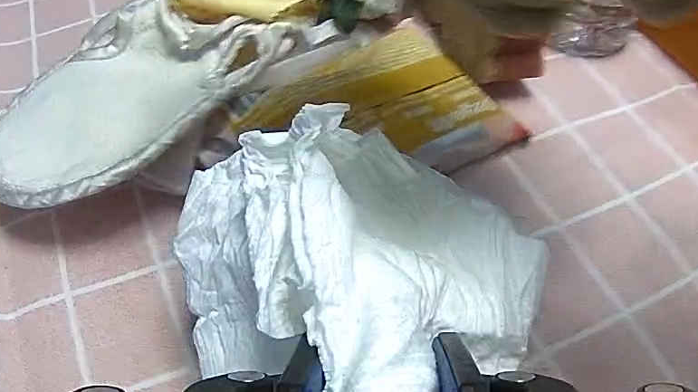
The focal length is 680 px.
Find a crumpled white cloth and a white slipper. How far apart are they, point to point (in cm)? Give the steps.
Crumpled white cloth: at (366, 245), depth ≈ 14.1 cm
White slipper: at (103, 110), depth ≈ 27.0 cm
Difference across the image ≈ 12.5 cm
Depth difference = 27.0 - 14.1 = 12.9 cm
Distance = √(difference across the image² + depth difference²) = √(12.5² + 12.9²) = 18.0 cm
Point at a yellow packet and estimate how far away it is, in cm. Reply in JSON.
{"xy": [386, 90], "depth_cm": 27.5}
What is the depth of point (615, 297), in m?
0.24
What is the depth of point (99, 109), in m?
0.27
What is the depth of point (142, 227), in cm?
25.3
